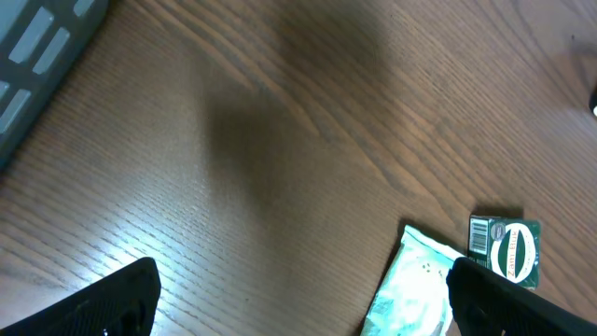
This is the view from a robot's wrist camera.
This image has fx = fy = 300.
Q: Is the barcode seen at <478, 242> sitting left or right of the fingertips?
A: Right.
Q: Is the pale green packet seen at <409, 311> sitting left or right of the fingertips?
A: Right.
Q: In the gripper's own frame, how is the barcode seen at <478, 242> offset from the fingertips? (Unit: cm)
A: Using the gripper's own axes, the move from the fingertips to the barcode seen at <478, 242> is 16.5 centimetres to the right, 11.2 centimetres down and 15.0 centimetres forward.
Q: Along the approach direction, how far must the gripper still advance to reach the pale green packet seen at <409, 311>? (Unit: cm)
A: Still 9.5 centimetres.
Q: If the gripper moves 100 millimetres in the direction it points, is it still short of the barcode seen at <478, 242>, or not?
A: yes
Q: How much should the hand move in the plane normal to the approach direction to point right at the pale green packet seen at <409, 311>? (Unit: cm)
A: It's 8.7 centimetres to the right and 13.5 centimetres down.
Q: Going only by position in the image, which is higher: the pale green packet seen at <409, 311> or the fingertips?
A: In the image, the fingertips appear higher than the pale green packet seen at <409, 311>.
